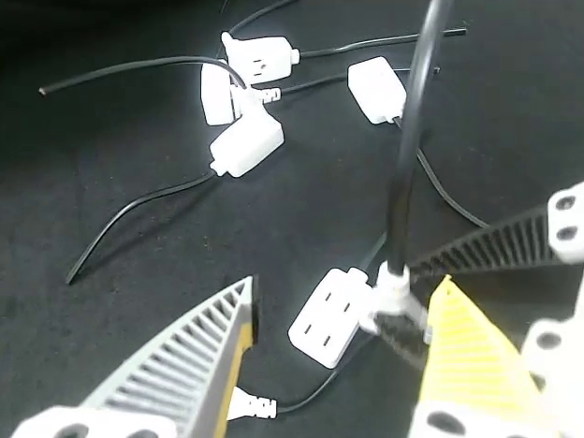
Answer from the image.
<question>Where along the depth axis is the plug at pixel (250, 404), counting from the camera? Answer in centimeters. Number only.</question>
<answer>22</answer>
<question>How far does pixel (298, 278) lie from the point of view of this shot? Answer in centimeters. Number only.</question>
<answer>26</answer>
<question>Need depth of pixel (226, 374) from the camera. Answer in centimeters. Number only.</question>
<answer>10</answer>
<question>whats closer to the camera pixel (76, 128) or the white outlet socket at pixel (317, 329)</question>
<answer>white outlet socket at pixel (317, 329)</answer>
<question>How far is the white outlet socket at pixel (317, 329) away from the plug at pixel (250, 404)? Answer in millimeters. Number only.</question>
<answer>52</answer>
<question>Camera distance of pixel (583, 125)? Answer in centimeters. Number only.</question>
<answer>29</answer>
